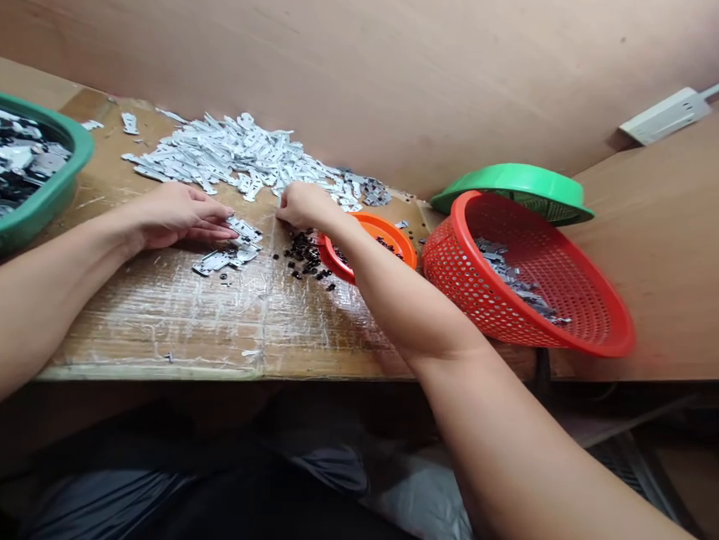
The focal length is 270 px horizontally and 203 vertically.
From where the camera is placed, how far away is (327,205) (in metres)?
0.36

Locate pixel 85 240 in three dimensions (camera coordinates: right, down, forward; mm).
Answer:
(-232, -35, 190)

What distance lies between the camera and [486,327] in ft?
1.56

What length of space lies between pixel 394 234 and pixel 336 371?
0.35m

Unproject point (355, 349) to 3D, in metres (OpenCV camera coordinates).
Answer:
(-0.006, 0.146, 0.370)

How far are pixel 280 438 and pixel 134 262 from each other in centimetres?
42.9

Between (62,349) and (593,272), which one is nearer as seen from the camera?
(62,349)

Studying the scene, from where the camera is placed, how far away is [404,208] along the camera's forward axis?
687mm

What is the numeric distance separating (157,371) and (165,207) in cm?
21.8

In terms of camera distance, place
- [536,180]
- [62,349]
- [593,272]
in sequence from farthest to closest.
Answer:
[593,272] > [536,180] > [62,349]

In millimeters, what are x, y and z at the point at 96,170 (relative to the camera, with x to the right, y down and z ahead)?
(-354, -180, 314)

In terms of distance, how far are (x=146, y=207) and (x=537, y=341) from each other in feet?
1.85

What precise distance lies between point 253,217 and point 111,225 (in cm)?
22.5

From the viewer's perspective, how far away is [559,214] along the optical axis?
65.7 cm

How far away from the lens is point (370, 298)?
0.34 m

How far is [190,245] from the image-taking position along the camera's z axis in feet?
1.07

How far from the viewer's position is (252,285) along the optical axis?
34.4cm

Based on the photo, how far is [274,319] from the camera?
33.1cm

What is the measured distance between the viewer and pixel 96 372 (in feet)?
0.67

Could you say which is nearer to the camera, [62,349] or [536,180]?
[62,349]

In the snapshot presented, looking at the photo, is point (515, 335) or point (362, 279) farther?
point (515, 335)

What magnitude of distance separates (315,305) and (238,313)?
0.358ft

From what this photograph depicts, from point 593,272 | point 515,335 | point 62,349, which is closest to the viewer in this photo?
point 62,349
